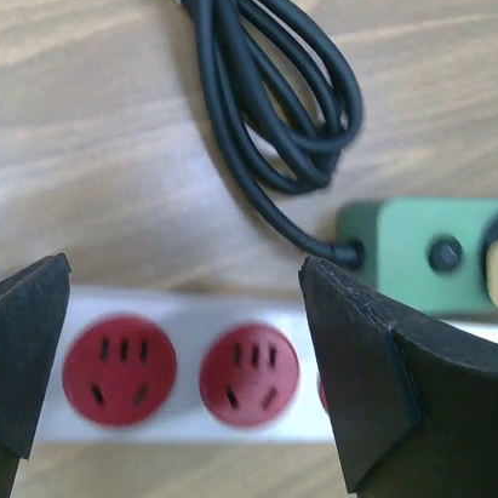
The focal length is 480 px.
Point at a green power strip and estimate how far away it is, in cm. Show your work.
Location: (398, 230)
Opposite edges: (462, 199), (462, 313)
Span in the image = 313 - 199 = 114 px
True span ≈ 4.5 cm
Depth = focal length × true span / span in the image = 480 × 4.5 / 114 = 18.9 cm
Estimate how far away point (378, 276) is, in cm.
18.0
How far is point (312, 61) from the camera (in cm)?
18.7
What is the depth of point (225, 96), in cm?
18.2
